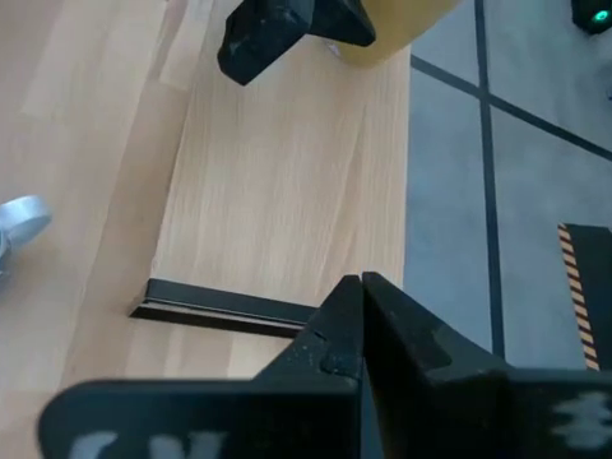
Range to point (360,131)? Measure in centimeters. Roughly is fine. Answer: 37 cm.
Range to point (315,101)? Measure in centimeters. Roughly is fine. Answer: 35 cm.
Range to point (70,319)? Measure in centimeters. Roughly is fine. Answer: 36 cm.
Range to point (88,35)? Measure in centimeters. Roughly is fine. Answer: 43 cm.
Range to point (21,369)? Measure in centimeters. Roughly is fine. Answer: 34 cm.
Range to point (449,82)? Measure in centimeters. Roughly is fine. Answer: 199 cm.
